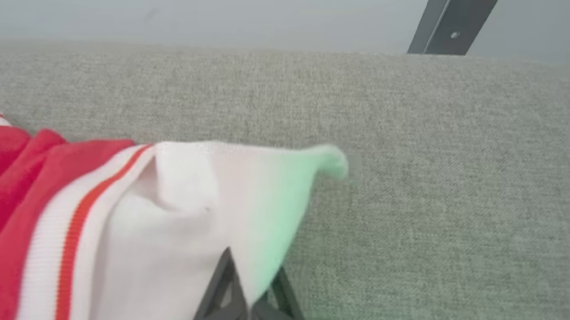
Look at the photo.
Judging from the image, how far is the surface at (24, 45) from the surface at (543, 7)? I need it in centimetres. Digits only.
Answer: 45
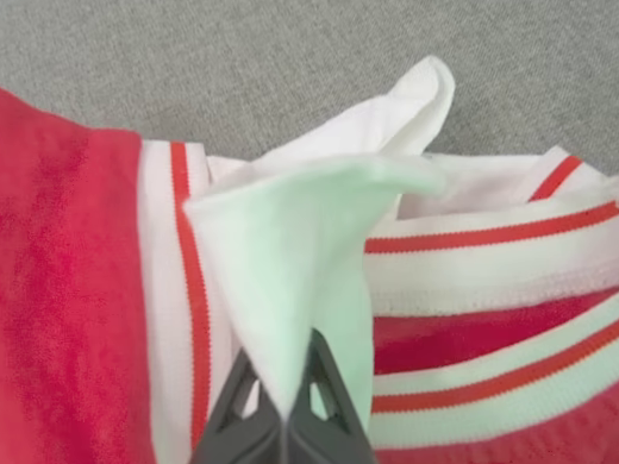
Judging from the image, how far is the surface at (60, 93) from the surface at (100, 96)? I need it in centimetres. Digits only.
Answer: 2
